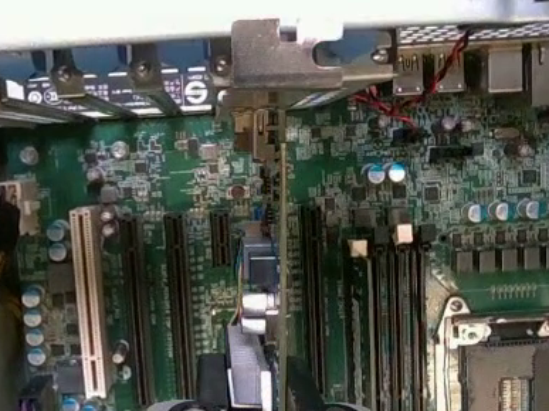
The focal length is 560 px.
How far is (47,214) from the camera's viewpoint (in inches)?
9.69

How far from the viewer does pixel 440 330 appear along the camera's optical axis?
27.1 centimetres

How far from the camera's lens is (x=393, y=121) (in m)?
0.258

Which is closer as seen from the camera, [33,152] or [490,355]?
[33,152]

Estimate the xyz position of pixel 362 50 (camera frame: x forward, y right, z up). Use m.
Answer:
(0.137, 0.021, 0.037)

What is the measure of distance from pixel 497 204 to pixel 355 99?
80mm

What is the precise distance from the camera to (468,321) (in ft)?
0.882

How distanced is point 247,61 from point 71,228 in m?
0.161

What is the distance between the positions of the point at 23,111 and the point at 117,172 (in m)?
0.082

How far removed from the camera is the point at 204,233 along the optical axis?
0.256m

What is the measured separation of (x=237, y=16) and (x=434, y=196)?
18.5cm

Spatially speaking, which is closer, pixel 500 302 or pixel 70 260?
pixel 70 260

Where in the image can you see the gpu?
(281,224)

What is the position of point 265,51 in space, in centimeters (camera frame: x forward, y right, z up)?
(10.2, -0.2, 2.8)

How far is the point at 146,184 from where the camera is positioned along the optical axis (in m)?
0.251

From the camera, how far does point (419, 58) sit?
242 millimetres

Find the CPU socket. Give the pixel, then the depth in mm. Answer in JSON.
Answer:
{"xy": [509, 387], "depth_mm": 278}

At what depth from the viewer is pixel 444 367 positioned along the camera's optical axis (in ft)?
0.830

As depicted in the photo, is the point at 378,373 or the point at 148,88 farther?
the point at 378,373
